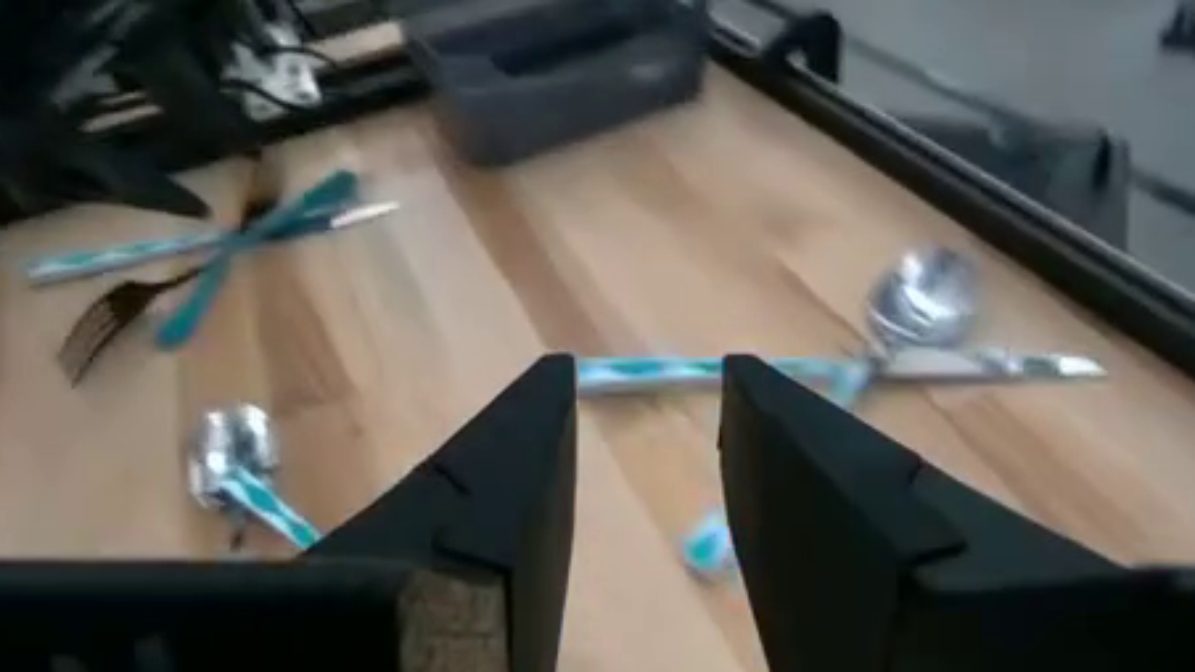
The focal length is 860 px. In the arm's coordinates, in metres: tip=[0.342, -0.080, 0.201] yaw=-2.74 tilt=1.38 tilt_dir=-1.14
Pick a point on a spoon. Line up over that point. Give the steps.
Spoon: pixel (924, 292)
Where the gripper would land: below the image
Gap right in the image: about 0.125 m
Gap up in the image: about 0.236 m
Image right, in the arm's axes = (cos(yaw), sin(yaw)) = (cos(-2.74), sin(-2.74)) = (-0.920, -0.391)
Image up, in the arm's axes = (-sin(yaw), cos(yaw)) = (0.391, -0.920)
Move = gap right * image right + gap up * image up = 0.125 * (-0.920, -0.391) + 0.236 * (0.391, -0.920) = (-0.023, -0.266) m
Goal = tip + move = (0.342, -0.080) + (-0.023, -0.266) = (0.319, -0.346) m
Length of the move = sqrt((-0.023)^2 + (-0.266)^2) = 0.267 m
Lined up to begin with (within 0.02 m)? 0.267 >= 0.02, so no
